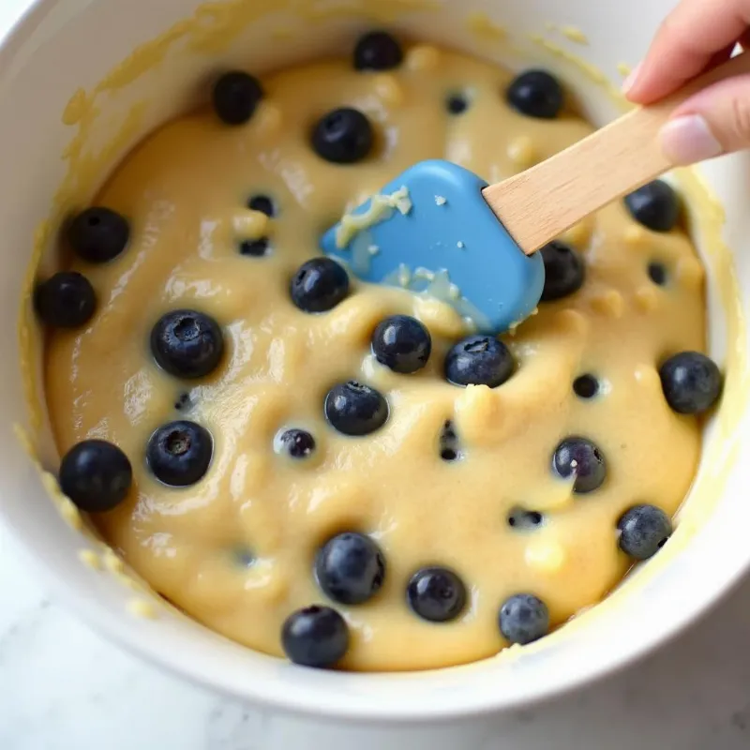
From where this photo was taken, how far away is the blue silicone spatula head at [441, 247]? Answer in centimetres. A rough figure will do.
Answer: 33 cm
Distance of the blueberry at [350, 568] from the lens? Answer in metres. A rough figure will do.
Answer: 0.30 m
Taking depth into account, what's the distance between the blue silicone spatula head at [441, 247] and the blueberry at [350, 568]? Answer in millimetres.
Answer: 77 mm
